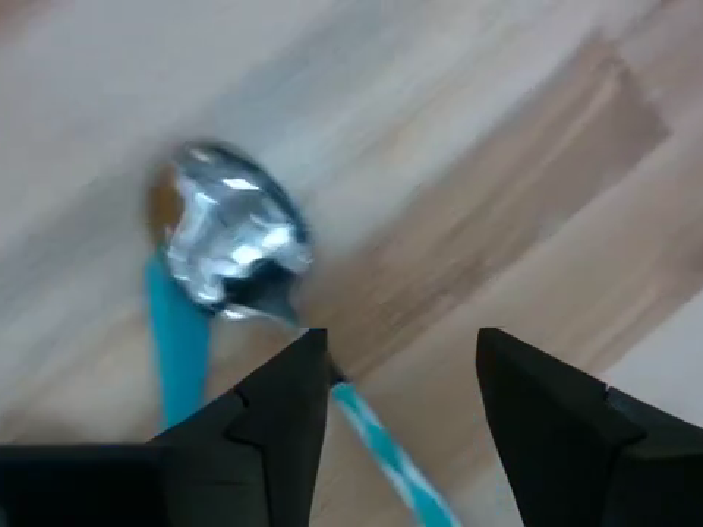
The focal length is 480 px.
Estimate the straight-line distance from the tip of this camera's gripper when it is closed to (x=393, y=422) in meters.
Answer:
0.04

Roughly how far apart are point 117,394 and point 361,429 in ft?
0.22

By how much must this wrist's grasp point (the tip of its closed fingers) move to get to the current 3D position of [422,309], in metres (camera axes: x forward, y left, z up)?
(0.028, -0.008, 0.007)

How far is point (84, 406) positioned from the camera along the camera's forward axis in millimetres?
131

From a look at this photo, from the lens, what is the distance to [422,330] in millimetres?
137

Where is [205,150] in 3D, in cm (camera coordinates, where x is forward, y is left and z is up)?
(13.2, 4.0, 3.1)

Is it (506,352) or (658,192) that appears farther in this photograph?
(658,192)

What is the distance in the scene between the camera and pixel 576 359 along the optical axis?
5.51 inches

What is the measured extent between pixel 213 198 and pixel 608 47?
125 millimetres

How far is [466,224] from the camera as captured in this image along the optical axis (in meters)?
0.14

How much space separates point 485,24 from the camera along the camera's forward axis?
0.454 ft

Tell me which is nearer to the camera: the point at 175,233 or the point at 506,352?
the point at 506,352

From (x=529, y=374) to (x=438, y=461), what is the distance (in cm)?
6.9

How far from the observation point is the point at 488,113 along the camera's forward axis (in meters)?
0.14

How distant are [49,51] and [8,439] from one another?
0.348ft

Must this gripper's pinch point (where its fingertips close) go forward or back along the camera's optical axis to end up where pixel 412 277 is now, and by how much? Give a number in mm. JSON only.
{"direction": "forward", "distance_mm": 28}

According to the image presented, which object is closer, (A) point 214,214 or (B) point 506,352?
(B) point 506,352

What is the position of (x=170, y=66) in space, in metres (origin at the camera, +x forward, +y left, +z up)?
(0.132, 0.050, 0.055)

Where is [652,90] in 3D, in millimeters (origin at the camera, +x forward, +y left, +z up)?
(142, -92, 53)

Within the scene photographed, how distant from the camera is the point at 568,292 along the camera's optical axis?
140 mm

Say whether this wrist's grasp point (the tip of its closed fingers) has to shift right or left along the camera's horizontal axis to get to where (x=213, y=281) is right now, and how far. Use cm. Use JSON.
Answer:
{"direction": "left", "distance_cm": 4.9}

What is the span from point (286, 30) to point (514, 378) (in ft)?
0.36

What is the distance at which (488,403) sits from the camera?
98mm

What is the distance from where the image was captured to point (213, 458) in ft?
0.14

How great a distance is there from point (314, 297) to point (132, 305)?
50 millimetres
